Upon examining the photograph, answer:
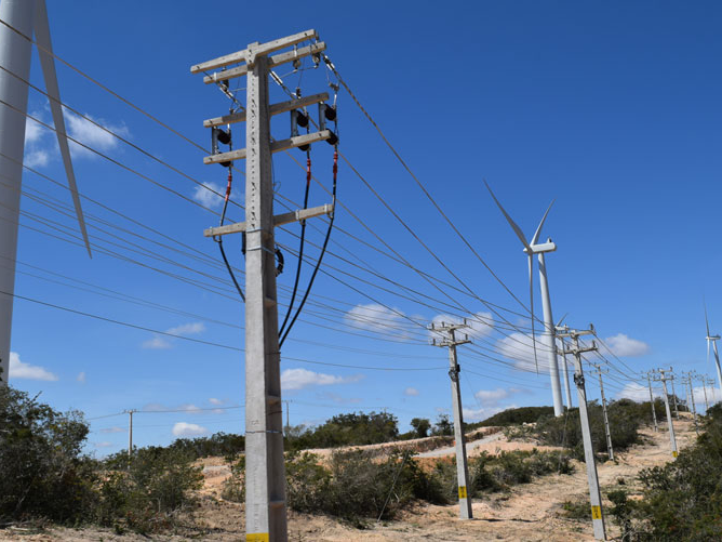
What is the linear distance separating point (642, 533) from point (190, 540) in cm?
1563

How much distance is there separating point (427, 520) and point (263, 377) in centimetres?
2358

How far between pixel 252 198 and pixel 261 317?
210 cm

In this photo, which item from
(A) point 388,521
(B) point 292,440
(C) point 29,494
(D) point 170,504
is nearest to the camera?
(C) point 29,494

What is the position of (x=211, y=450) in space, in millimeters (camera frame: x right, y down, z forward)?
(-12335, 14778, 52688)

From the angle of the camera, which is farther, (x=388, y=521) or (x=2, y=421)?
(x=388, y=521)

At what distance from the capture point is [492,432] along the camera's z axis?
79961 millimetres

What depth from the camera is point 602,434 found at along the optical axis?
62.2 meters

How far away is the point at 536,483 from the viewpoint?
1735 inches

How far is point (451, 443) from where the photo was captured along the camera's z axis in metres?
68.9

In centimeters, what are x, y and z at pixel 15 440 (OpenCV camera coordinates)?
(-1015, 498, 1876)

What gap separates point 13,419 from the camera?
19.4 metres

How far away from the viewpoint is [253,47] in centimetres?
1171

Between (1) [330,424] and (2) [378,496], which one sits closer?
(2) [378,496]

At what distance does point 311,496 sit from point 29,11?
25.6 m

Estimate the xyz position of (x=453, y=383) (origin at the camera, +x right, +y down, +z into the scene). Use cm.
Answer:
(446, 542, 3093)

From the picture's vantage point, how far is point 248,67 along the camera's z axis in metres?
11.6

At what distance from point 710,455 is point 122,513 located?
24.6 meters

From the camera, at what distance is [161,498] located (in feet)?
77.6

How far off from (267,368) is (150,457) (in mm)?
17713

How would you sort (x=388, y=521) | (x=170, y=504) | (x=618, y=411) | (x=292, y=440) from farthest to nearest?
1. (x=618, y=411)
2. (x=292, y=440)
3. (x=388, y=521)
4. (x=170, y=504)

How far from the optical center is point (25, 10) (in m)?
29.0

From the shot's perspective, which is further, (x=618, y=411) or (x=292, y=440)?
(x=618, y=411)
